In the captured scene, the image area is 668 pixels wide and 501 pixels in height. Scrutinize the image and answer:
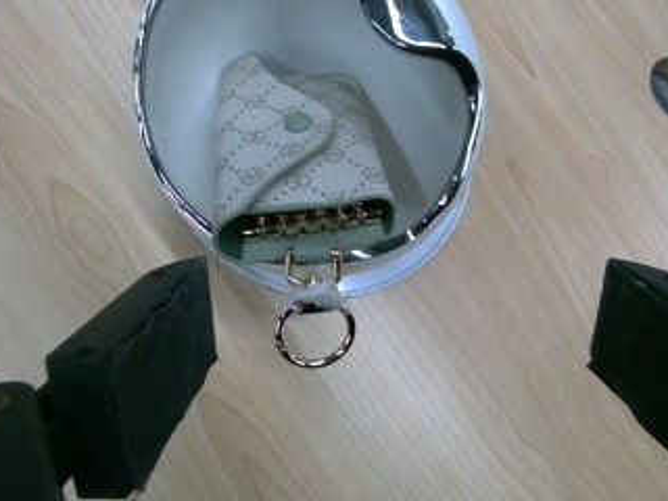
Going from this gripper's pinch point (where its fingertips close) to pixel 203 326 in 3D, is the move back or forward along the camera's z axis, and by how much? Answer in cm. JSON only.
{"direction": "back", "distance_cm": 2.0}

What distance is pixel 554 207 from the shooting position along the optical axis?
0.28 meters

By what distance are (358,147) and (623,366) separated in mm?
117

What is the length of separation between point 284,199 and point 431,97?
0.236 feet

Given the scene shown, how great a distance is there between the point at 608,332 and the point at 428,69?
121 millimetres

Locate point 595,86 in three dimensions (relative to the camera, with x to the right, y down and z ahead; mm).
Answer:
(181, -113, 300)

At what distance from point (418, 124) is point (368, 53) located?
47 mm

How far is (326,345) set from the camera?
243 mm

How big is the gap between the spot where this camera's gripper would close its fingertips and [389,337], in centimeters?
14.5

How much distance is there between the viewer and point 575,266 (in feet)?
0.91

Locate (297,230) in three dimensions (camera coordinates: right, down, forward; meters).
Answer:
(-0.012, -0.007, 0.158)

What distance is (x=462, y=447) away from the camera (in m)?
0.25

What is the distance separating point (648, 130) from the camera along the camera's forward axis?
0.30m

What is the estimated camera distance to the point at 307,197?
15.4 cm

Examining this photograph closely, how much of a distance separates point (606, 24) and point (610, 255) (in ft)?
0.55

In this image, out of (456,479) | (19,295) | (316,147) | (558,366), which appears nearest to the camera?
(316,147)

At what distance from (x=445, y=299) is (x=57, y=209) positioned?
0.21m

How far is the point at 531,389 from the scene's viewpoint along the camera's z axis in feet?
0.85

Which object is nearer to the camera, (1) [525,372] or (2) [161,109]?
(2) [161,109]

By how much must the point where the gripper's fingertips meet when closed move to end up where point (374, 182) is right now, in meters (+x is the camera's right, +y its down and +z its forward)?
(-0.002, -0.030, 0.046)

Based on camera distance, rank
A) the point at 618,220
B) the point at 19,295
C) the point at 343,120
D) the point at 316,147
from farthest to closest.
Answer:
the point at 618,220, the point at 19,295, the point at 343,120, the point at 316,147

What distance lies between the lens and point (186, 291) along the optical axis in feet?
0.28

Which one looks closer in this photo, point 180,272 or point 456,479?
point 180,272

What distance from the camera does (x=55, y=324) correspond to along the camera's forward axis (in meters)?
0.22

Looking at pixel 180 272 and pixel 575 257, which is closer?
pixel 180 272

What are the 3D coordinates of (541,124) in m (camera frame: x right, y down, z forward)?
(0.136, -0.083, 0.287)

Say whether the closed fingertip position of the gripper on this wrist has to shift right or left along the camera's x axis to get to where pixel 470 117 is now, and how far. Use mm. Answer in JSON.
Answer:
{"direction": "right", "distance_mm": 32}
